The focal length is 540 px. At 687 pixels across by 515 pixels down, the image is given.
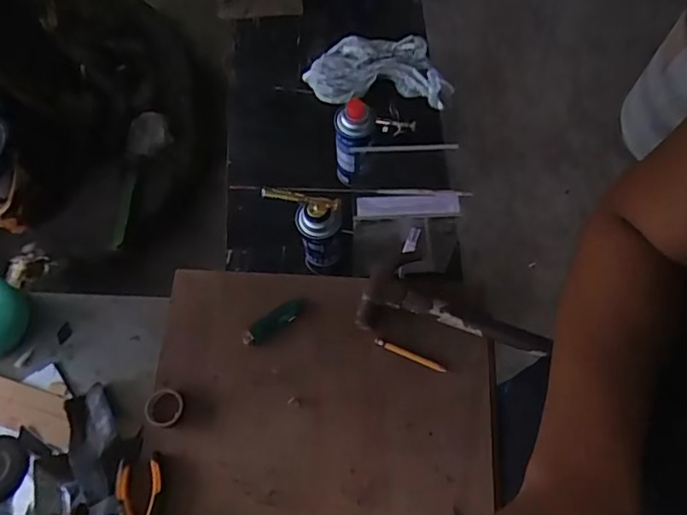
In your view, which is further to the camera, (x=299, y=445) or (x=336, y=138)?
(x=336, y=138)

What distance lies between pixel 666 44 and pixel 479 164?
610mm

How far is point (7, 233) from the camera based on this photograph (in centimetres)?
145.4

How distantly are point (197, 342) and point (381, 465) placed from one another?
0.894 ft

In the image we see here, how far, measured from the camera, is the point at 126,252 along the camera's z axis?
1.457m

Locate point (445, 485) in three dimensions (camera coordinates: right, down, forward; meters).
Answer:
(0.121, 0.270, 0.632)

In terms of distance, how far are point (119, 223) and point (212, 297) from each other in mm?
809

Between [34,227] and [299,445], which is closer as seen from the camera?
[299,445]

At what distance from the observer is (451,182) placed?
4.689 feet

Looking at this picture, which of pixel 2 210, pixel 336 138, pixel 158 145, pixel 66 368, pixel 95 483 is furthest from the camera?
pixel 158 145

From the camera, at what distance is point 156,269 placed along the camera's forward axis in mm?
1498

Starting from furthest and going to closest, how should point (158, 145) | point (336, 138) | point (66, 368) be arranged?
point (158, 145) → point (336, 138) → point (66, 368)

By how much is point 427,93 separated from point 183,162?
29.74 inches

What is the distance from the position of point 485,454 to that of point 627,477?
38.5cm

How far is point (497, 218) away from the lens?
1.664m

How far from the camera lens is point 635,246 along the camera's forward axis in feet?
1.175

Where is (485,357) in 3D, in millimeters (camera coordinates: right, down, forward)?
(182, 128, 679)

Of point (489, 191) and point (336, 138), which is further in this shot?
point (489, 191)

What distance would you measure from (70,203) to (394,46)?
86.3cm

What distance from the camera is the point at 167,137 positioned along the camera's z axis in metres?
1.511

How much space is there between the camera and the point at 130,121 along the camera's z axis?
155.7cm

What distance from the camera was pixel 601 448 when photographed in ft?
0.962

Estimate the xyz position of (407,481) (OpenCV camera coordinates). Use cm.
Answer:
(7.6, 26.5, 63.4)
